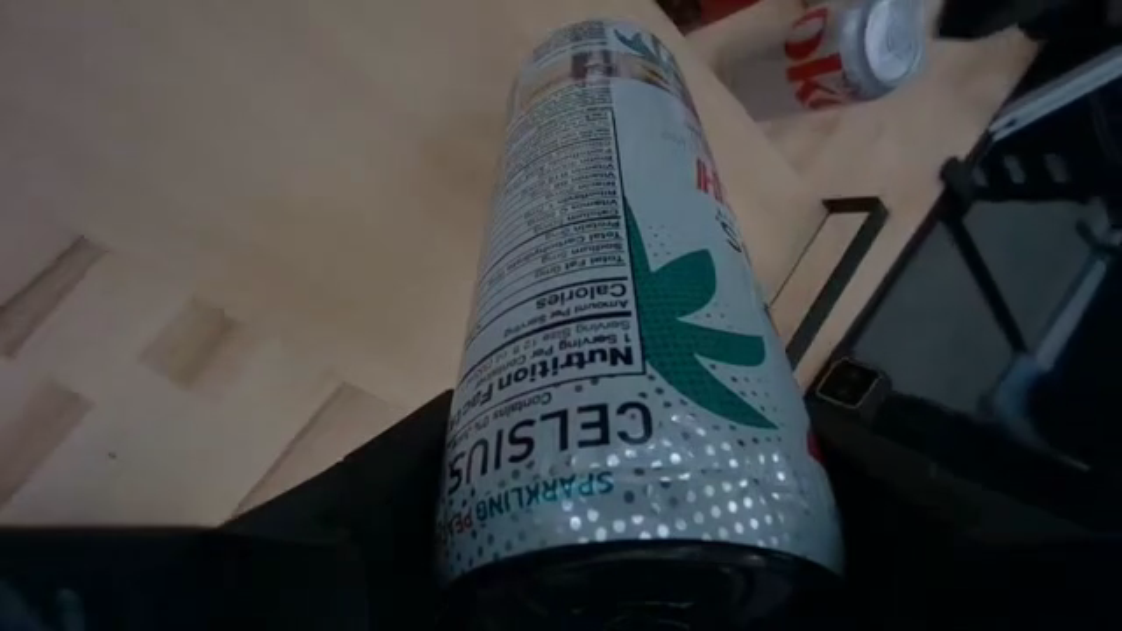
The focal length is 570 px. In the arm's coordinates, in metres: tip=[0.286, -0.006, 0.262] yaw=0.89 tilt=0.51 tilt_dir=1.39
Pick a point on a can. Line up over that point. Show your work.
Can: at (614, 333)
Going straight down, the gripper lands at: (447, 337)
Gap right in the picture ≈ -0.016 m (as if seen from straight overhead; perspective puts the point's pixel right of the landing spot)
Gap up in the picture ≈ 0.021 m
Picture right, in the arm's axes = (cos(yaw), sin(yaw)) = (cos(0.89), sin(0.89)) = (0.629, 0.777)
Picture up, in the arm's axes = (-sin(yaw), cos(yaw)) = (-0.777, 0.629)
Move = gap right * picture right + gap up * picture up = -0.016 * (0.629, 0.777) + 0.021 * (-0.777, 0.629) = (-0.026, 0.001) m
Goal = tip + move = (0.286, -0.006) + (-0.026, 0.001) = (0.260, -0.005) m
Distance to move = sqrt((-0.026)^2 + 0.001^2) = 0.026 m
Lined up already (within 0.02 m)? 0.026 >= 0.02, so no
